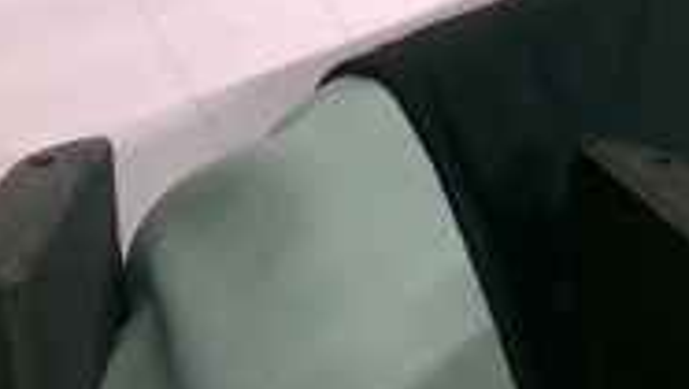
Input: From the camera's point of view, which is nearer: the spot at pixel (68, 187) or the spot at pixel (383, 1)?
Output: The spot at pixel (68, 187) is closest.
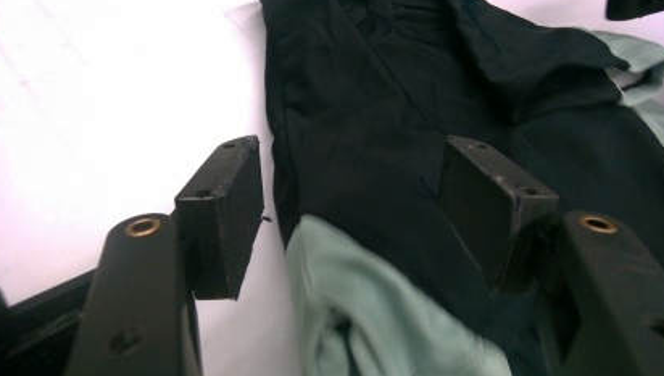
Input: From the camera's point of view, which is nearer: the spot at pixel (390, 28) or the spot at pixel (218, 76)?
Output: The spot at pixel (218, 76) is closest.
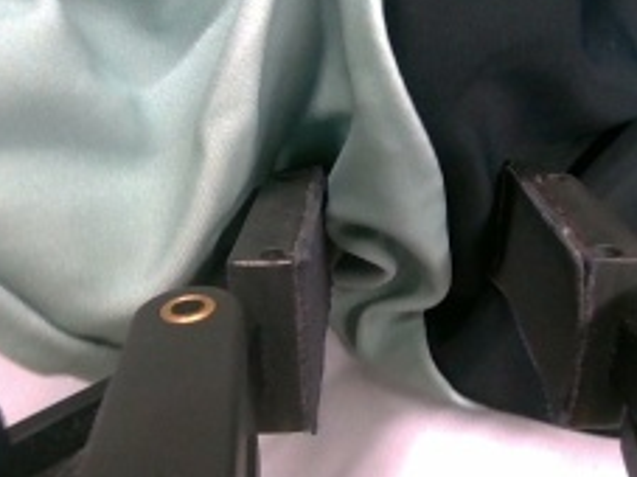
Input: From the camera's point of view, which is nearer: the spot at pixel (178, 256) or the spot at pixel (175, 408)?
Output: The spot at pixel (175, 408) is closest.
